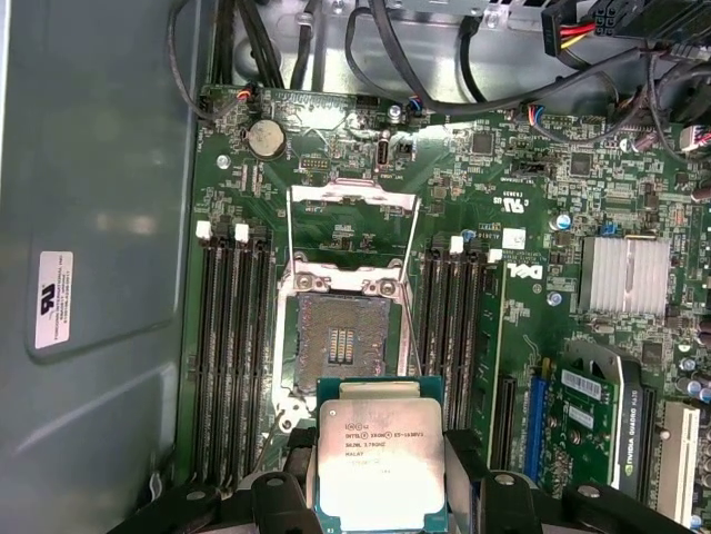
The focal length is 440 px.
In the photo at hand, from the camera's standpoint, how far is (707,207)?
255 millimetres

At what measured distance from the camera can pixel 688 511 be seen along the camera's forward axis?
244mm

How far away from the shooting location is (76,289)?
0.497 feet

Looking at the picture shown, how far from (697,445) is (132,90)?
0.351 metres

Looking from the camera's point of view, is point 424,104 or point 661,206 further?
point 661,206

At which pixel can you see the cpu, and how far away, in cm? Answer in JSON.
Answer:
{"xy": [380, 468], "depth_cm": 14.0}

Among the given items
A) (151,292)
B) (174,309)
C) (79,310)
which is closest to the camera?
(79,310)

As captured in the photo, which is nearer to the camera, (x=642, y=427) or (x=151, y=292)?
(x=151, y=292)

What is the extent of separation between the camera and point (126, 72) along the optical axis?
0.174 m

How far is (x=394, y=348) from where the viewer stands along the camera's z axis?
0.824 feet

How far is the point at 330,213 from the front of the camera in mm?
251

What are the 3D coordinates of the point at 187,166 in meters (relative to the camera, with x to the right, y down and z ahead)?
(-0.093, -0.059, 0.243)

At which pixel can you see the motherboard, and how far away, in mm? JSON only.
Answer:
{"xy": [533, 213], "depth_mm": 253}

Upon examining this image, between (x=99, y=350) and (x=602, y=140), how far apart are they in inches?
11.01

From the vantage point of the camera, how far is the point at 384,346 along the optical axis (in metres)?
0.250

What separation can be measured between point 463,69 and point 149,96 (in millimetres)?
172

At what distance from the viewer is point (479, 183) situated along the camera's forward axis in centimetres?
25.2

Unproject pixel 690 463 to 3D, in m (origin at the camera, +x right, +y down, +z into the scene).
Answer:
(0.188, 0.107, 0.243)

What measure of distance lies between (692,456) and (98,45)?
1.135 ft
